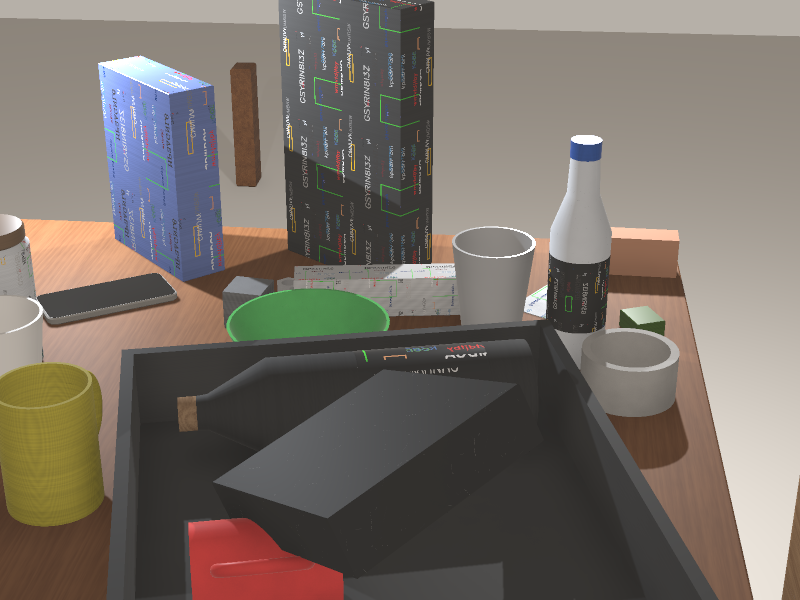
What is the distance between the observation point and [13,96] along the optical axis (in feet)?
15.82

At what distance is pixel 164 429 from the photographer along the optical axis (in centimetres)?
122.7

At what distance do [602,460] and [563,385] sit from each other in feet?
0.39

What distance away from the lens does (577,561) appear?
1.04m

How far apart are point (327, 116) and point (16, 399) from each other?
1.763 feet

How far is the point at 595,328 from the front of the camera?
1.33m

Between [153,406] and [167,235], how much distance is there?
0.35 meters

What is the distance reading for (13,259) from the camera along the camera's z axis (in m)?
1.27

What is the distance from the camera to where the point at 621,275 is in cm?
155.2

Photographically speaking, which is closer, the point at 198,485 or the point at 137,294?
the point at 198,485

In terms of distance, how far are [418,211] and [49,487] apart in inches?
22.41

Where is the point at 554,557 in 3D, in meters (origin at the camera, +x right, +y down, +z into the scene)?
(0.121, 0.202, 1.047)

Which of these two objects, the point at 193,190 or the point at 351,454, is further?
the point at 193,190

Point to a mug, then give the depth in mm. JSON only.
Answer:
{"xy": [50, 443], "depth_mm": 1061}

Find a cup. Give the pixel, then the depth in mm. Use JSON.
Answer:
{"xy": [492, 277], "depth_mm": 1338}

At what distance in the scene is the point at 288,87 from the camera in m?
1.53

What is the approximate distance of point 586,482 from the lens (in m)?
1.14

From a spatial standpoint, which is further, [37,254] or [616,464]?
[37,254]

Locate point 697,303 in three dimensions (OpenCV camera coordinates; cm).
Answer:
(71.6, 0.8, 321.2)
